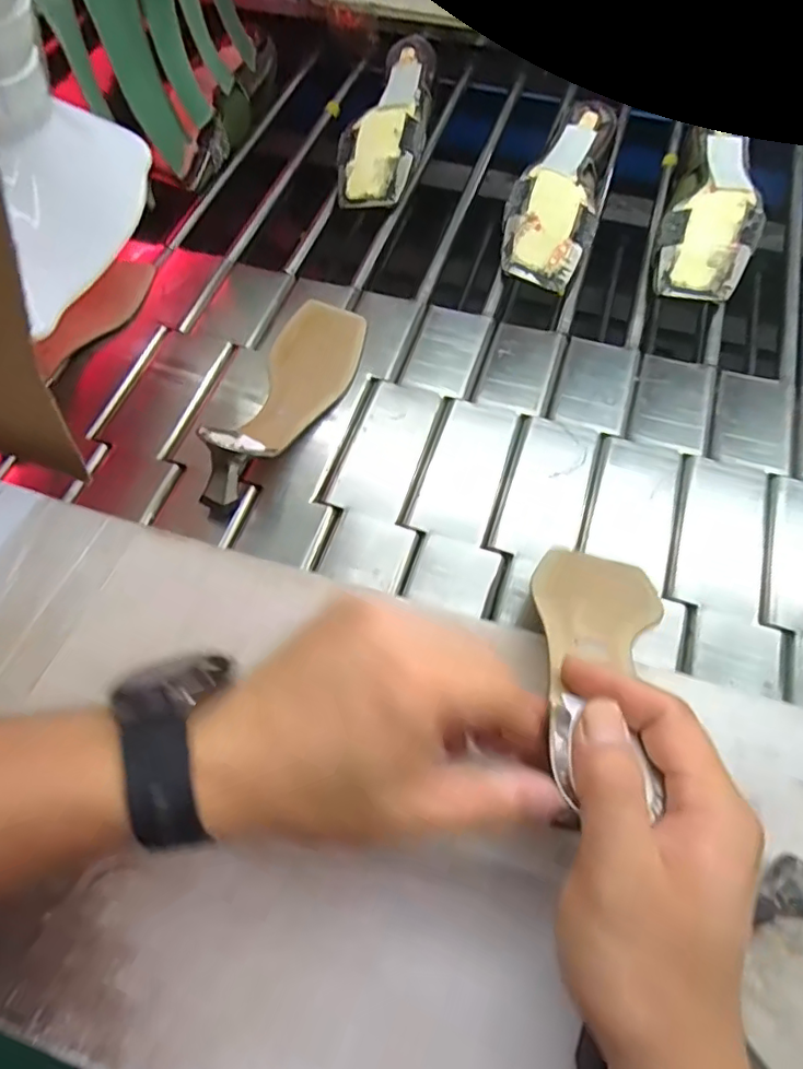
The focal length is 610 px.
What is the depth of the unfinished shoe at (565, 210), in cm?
58.4
